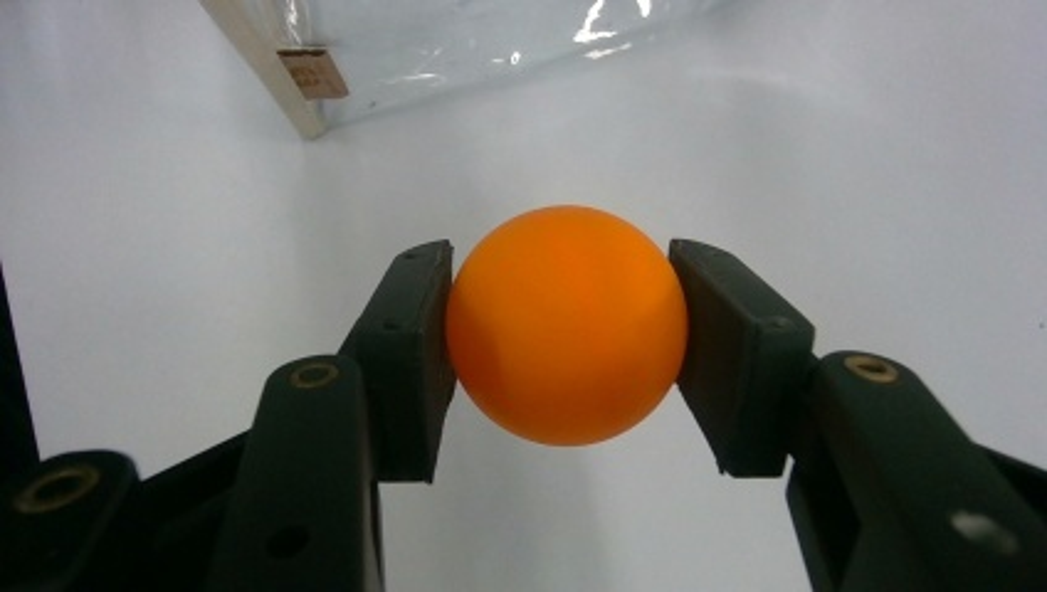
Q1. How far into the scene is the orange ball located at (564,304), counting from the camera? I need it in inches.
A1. 3.5 in

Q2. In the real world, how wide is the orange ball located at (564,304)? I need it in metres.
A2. 0.042 m

